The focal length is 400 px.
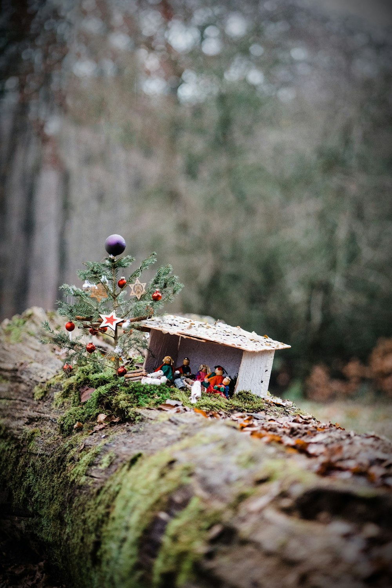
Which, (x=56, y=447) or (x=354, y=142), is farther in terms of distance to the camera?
(x=354, y=142)

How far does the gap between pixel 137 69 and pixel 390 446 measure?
366 inches

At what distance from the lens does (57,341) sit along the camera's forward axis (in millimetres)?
3404

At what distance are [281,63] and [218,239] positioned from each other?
13.6ft

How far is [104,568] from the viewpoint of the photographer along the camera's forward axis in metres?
2.14

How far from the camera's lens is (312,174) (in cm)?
900

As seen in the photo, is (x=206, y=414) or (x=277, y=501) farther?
(x=206, y=414)

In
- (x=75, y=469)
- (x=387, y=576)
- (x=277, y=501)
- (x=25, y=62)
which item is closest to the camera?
(x=387, y=576)

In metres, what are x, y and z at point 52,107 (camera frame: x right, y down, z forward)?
(-3.13, -4.06, 8.80)

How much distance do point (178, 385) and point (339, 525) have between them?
2089 millimetres

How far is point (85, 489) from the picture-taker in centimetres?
262

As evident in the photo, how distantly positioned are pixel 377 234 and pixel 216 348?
646 cm

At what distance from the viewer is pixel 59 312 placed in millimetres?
3301

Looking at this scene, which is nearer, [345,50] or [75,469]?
[75,469]

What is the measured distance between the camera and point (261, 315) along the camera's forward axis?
9227 millimetres

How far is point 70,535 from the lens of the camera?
2.56m

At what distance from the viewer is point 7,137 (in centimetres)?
883

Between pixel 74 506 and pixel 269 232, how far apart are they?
24.3ft

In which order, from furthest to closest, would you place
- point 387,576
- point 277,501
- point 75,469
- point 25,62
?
point 25,62 > point 75,469 > point 277,501 > point 387,576

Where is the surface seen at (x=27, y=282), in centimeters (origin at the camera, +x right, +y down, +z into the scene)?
(-380, -27, 909)

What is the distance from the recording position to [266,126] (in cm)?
909

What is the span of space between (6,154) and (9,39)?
228 cm

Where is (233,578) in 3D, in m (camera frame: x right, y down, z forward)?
(0.16, 1.17, 1.66)
